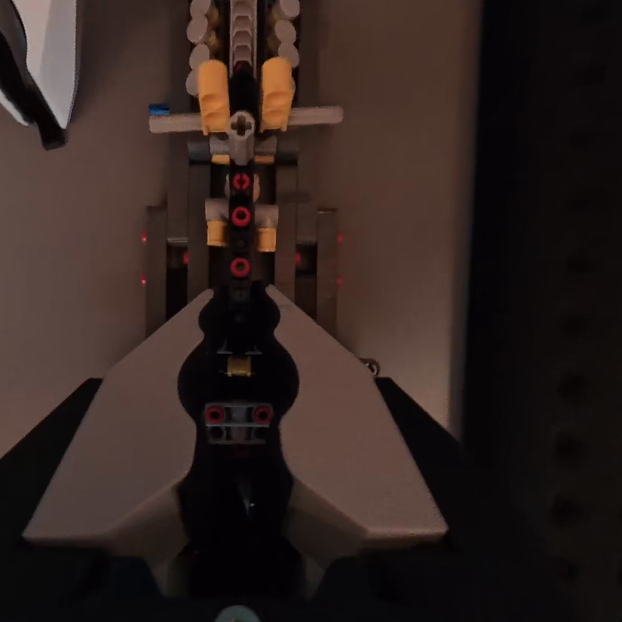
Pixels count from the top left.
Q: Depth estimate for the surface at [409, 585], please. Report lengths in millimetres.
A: Approximately 58 millimetres.
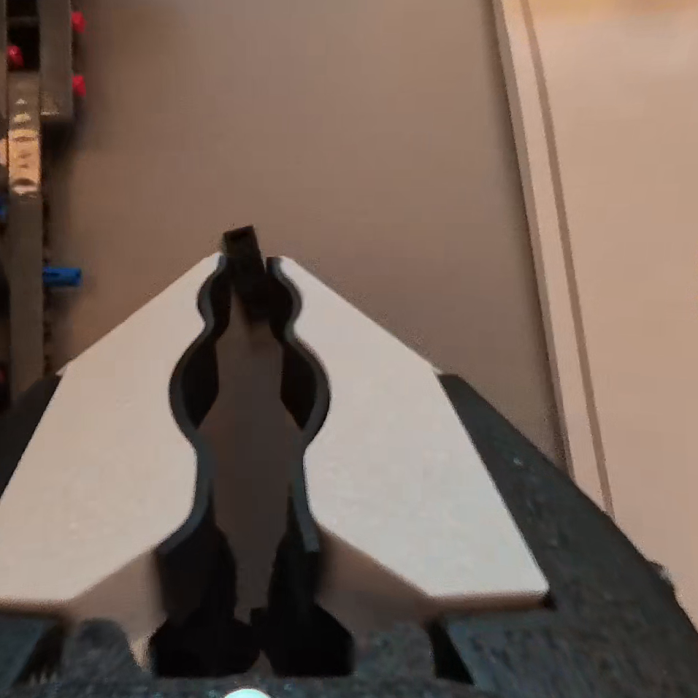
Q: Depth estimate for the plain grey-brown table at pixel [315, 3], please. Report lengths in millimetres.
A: Approximately 154 millimetres.
